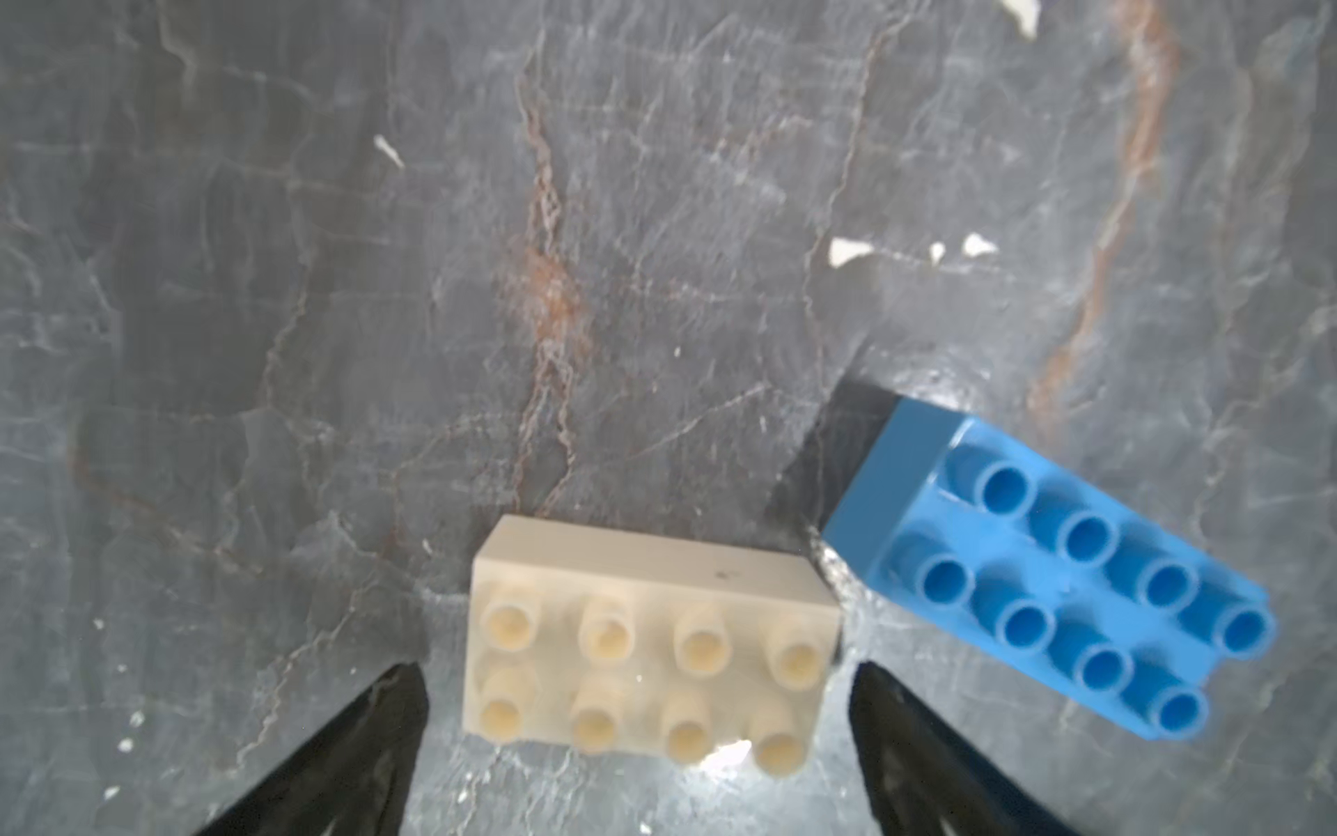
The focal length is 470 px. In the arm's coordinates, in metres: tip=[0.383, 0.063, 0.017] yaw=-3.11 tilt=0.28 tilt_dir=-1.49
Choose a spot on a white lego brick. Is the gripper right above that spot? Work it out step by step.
White lego brick: pixel (652, 637)
Going straight down, the gripper lands at: (646, 685)
Error right in the image ~ 0.002 m
Error up in the image ~ 0.019 m
Image right, in the arm's axes = (cos(yaw), sin(yaw)) = (cos(-3.11), sin(-3.11)) = (-1.000, -0.032)
Image up, in the arm's axes = (-sin(yaw), cos(yaw)) = (0.032, -1.000)
Move = error right * image right + error up * image up = 0.002 * (-1.000, -0.032) + 0.019 * (0.032, -1.000) = (-0.001, -0.019) m
Goal = tip + move = (0.383, 0.063) + (-0.001, -0.019) = (0.382, 0.044) m
Length of the move = sqrt((-0.001)**2 + (-0.019)**2) = 0.019 m
Lined up (within 0.02 m)? 0.019 < 0.02, so yes
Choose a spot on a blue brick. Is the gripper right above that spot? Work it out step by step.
Blue brick: pixel (1049, 571)
Going straight down, the gripper lands at: (646, 685)
Error right in the image ~ 0.067 m
Error up in the image ~ 0.030 m
Image right, in the arm's axes = (cos(yaw), sin(yaw)) = (cos(-3.11), sin(-3.11)) = (-1.000, -0.032)
Image up, in the arm's axes = (-sin(yaw), cos(yaw)) = (0.032, -1.000)
Move = error right * image right + error up * image up = 0.067 * (-1.000, -0.032) + 0.030 * (0.032, -1.000) = (-0.066, -0.032) m
Goal = tip + move = (0.383, 0.063) + (-0.066, -0.032) = (0.317, 0.031) m
Length of the move = sqrt((-0.066)**2 + (-0.032)**2) = 0.073 m
Lined up (within 0.02 m)? 0.073 >= 0.02, so no
